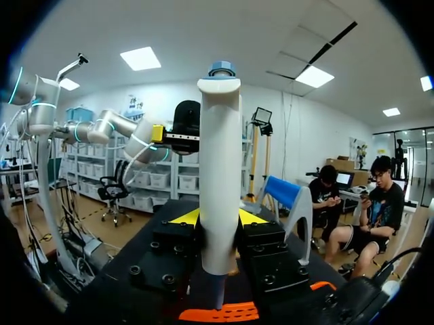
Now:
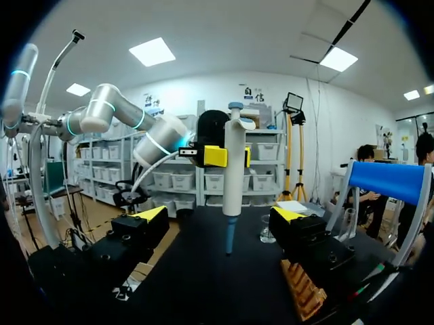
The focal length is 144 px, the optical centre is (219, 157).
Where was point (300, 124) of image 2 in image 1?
[268, 135]
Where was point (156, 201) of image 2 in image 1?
[136, 197]
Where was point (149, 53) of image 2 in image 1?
[138, 59]
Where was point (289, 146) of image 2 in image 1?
[254, 155]
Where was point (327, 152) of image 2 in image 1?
[294, 161]
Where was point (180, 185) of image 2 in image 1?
[156, 183]
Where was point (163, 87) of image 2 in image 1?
[147, 90]
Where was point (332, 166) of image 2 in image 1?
[299, 174]
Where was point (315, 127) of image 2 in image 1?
[284, 137]
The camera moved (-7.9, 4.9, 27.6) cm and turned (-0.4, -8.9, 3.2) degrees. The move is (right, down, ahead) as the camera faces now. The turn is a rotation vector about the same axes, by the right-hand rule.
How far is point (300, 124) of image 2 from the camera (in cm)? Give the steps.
In image 1: (268, 135)
Lens distortion: too large to triangulate
Estimated depth ≈ 183.0 cm
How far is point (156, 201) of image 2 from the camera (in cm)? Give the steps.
In image 1: (136, 197)
Lens distortion: too large to triangulate
Estimated depth ≈ 193.7 cm
